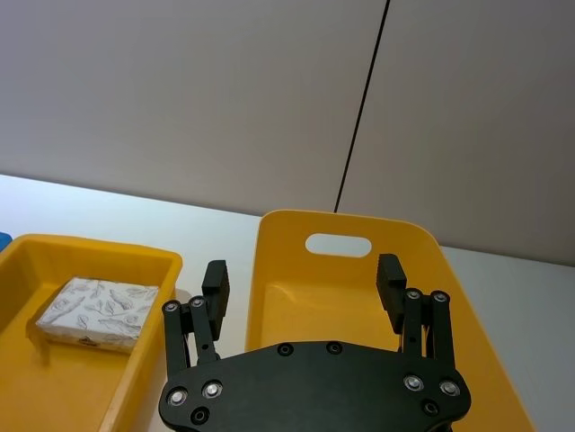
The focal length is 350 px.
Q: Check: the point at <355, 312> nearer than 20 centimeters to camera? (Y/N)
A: N.
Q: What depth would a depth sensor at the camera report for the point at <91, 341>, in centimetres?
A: ~33.0 centimeters.
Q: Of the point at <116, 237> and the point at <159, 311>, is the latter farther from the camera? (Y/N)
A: N.
